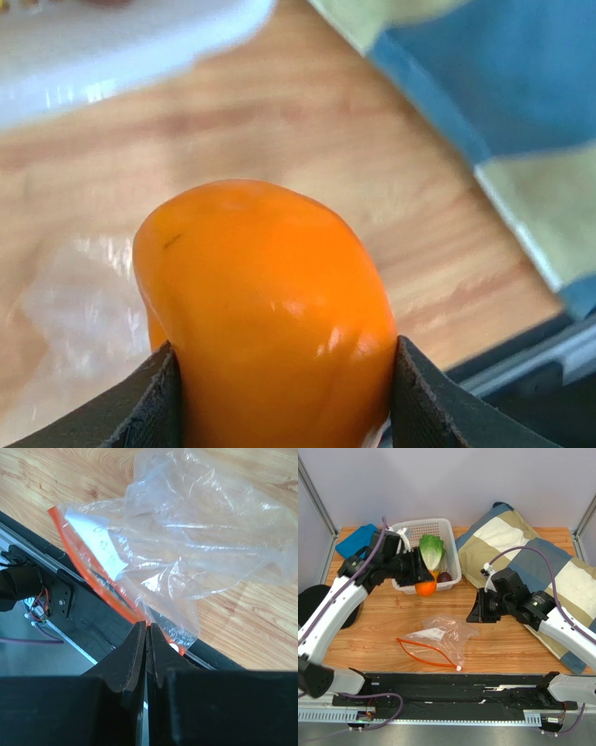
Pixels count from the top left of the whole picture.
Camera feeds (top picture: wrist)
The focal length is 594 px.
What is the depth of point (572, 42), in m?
0.382
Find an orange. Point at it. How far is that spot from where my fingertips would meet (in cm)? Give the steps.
Where the fingertips would meet: at (291, 348), depth: about 14.9 cm
Orange: at (272, 336), depth: about 11.5 cm
Ahead = object depth - fingertip depth = 11.5 - 14.9 = -3.4 cm
Right of the fingertips: about -0.4 cm
Down from the fingertips: about -0.7 cm
Distance = sqrt(ahead^2 + right^2 + down^2) = sqrt((-3.4)^2 + (-0.4)^2 + (-0.7)^2) = 3.5 cm
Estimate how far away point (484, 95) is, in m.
0.423
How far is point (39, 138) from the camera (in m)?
0.344
